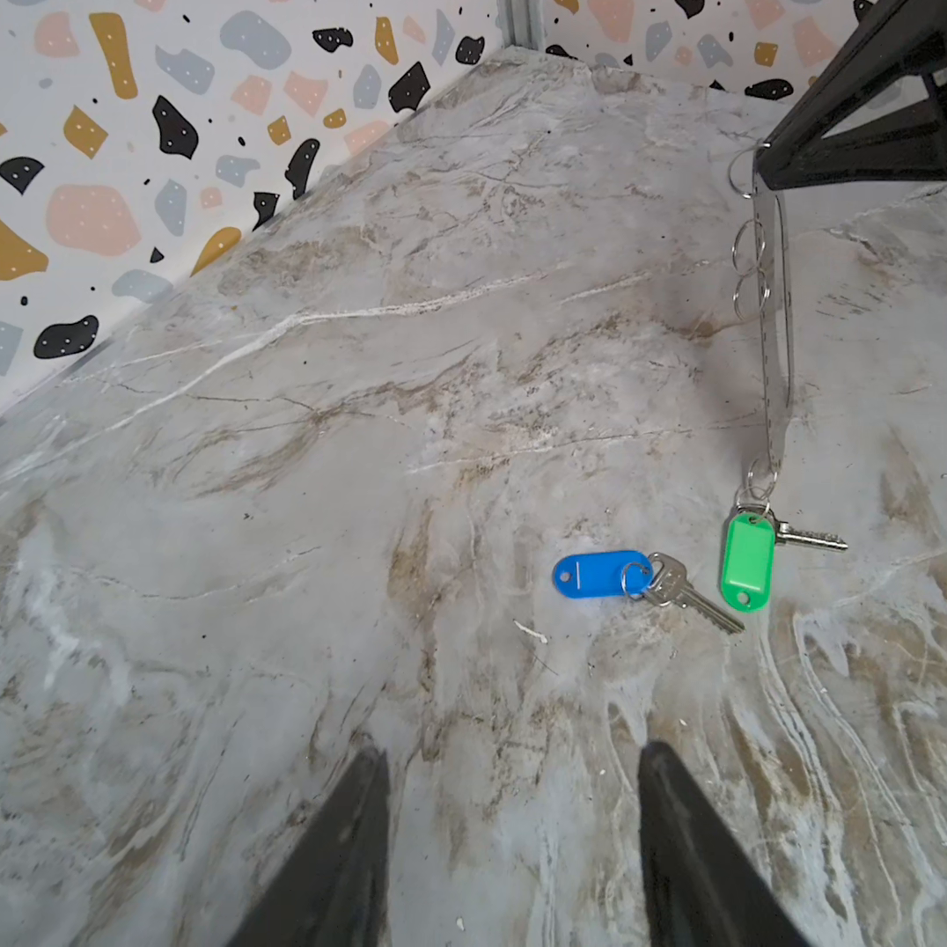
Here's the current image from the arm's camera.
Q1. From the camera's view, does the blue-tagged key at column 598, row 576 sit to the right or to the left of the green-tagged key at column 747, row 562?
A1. left

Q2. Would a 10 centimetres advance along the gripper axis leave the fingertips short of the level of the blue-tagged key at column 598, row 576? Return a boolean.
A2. True

